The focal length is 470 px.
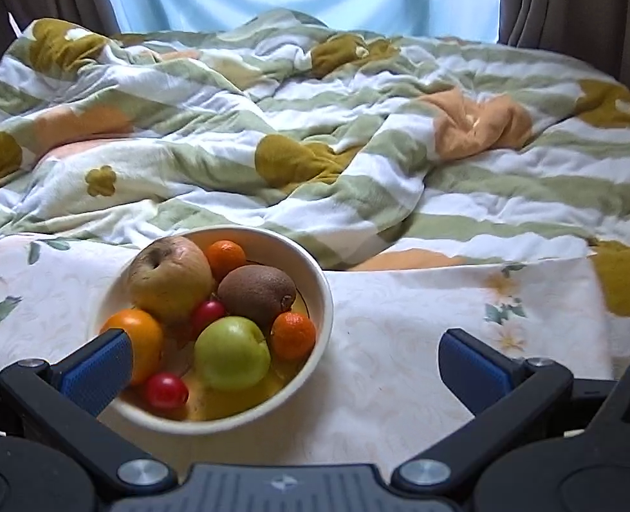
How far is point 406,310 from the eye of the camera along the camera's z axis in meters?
0.388

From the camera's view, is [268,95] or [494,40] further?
[494,40]

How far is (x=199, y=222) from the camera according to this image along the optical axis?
74.8 centimetres

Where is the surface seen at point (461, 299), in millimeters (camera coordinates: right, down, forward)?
(124, 38, 394)

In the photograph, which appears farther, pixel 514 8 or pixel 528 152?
pixel 514 8

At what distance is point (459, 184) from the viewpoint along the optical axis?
0.781m

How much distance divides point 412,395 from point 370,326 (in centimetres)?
6.9

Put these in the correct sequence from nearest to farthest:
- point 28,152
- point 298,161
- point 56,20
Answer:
point 298,161
point 28,152
point 56,20

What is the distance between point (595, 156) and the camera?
0.754 meters

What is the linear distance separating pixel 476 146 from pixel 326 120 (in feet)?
0.977

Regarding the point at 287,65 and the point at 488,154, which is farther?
the point at 287,65

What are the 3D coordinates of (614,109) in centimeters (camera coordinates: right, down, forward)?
(65.4, -30.1, 85.6)

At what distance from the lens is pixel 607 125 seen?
821 millimetres

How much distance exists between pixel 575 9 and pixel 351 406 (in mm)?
1259

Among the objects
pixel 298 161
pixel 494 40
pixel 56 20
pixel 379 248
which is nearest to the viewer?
pixel 379 248

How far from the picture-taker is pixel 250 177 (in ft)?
2.593

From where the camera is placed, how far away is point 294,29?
1.150 meters

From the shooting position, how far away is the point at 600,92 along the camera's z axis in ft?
2.939

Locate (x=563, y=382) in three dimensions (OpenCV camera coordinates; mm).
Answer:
(48, 25, 82)

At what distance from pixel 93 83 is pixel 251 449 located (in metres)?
0.917

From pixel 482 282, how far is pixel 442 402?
4.93 inches

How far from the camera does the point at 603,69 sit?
3.706 ft

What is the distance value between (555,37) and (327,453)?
4.191ft
